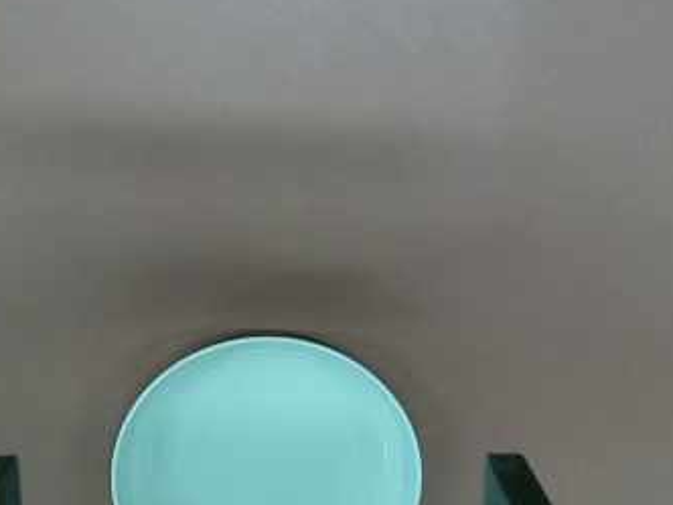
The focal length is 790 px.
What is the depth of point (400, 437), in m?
0.508
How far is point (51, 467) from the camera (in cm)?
52.1
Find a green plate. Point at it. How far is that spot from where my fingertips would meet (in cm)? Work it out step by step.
Where the fingertips would meet: pixel (254, 472), depth ≈ 16.4 cm
Green plate: pixel (268, 475), depth ≈ 52.0 cm
Forward = object depth - fingertip depth = 52.0 - 16.4 = 35.6 cm
Right of the fingertips ≈ -1.3 cm
Down from the fingertips ≈ 13.7 cm
Straight-line distance = sqrt(forward^2 + right^2 + down^2) = sqrt(35.6^2 + (-1.3)^2 + 13.7^2) = 38.2 cm
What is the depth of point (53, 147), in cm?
48.3
